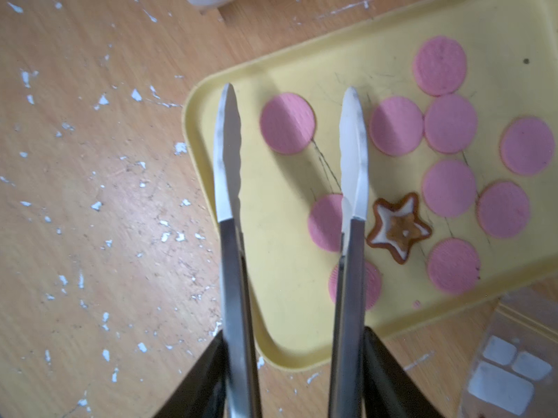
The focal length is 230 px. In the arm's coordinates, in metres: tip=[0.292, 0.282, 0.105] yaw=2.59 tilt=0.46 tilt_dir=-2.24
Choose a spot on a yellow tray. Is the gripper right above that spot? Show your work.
Yellow tray: pixel (276, 282)
Spot straight below the gripper: (283, 273)
Gap right in the picture ≈ -0.006 m
Gap up in the picture ≈ -0.007 m
Picture right, in the arm's axes = (cos(yaw), sin(yaw)) = (cos(2.59), sin(2.59)) = (-0.852, 0.524)
Picture up, in the arm's axes = (-sin(yaw), cos(yaw)) = (-0.524, -0.852)
Move = gap right · picture right + gap up · picture up = -0.006 · (-0.852, 0.524) + (-0.007) · (-0.524, -0.852) = (0.009, 0.003) m
Goal = tip + move = (0.292, 0.282) + (0.009, 0.003) = (0.301, 0.285) m
Length of the move = √(0.009² + 0.003²) = 0.009 m
Lined up (within 0.02 m)? 0.009 < 0.02, so yes
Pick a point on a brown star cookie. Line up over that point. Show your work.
Brown star cookie: pixel (400, 226)
Spot straight below the gripper: (283, 273)
Gap right in the picture ≈ 0.086 m
Gap up in the picture ≈ 0.036 m
Picture right, in the arm's axes = (cos(yaw), sin(yaw)) = (cos(2.59), sin(2.59)) = (-0.852, 0.524)
Picture up, in the arm's axes = (-sin(yaw), cos(yaw)) = (-0.524, -0.852)
Move = gap right · picture right + gap up · picture up = 0.086 · (-0.852, 0.524) + 0.036 · (-0.524, -0.852) = (-0.092, 0.014) m
Goal = tip + move = (0.292, 0.282) + (-0.092, 0.014) = (0.200, 0.296) m
Length of the move = √((-0.092)² + 0.014²) = 0.093 m
Lined up before moving (within 0.02 m)? 0.093 ≥ 0.02, so no
